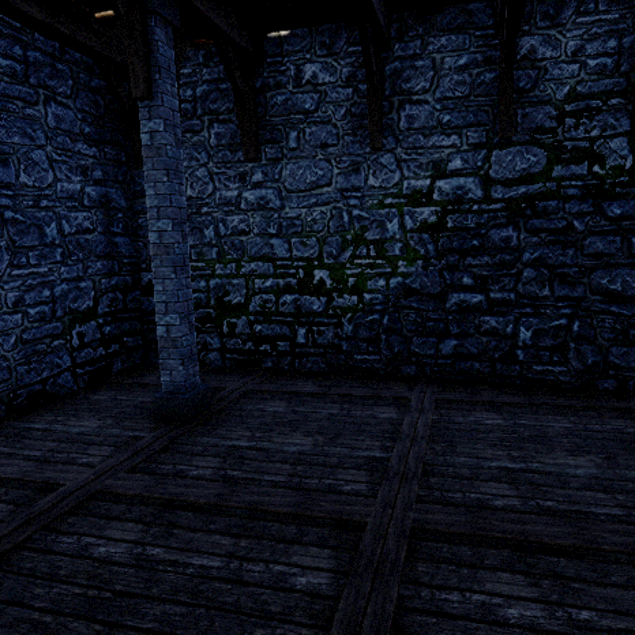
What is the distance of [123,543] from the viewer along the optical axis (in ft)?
12.1

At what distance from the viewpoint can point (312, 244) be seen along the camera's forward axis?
7.87 metres

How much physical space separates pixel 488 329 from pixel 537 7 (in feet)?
16.2

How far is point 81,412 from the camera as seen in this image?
676 centimetres

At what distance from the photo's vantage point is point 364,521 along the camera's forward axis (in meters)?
3.61

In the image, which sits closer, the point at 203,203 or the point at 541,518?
the point at 541,518

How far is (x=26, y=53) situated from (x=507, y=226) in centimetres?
781

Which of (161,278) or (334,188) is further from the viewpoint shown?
(334,188)

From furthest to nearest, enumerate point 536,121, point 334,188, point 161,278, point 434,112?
1. point 334,188
2. point 434,112
3. point 536,121
4. point 161,278

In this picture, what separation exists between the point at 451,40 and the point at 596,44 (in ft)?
6.97

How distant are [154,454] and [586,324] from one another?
6.09m

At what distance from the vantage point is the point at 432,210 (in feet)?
23.2

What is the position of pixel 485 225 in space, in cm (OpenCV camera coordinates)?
(276, -151, 681)

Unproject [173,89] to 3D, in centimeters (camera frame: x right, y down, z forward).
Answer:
(-180, -293, 572)

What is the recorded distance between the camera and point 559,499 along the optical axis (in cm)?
369

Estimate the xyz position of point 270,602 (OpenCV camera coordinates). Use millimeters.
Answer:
(-283, 1828, 2911)

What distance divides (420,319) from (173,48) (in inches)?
210

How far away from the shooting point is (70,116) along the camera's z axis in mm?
7668

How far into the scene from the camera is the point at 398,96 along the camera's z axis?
6968mm

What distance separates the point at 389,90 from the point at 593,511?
654cm

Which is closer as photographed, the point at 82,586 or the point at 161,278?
the point at 82,586

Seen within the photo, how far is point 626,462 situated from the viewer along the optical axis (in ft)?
13.7

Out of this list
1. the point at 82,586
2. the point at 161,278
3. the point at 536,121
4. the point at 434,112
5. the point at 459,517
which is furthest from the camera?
the point at 434,112
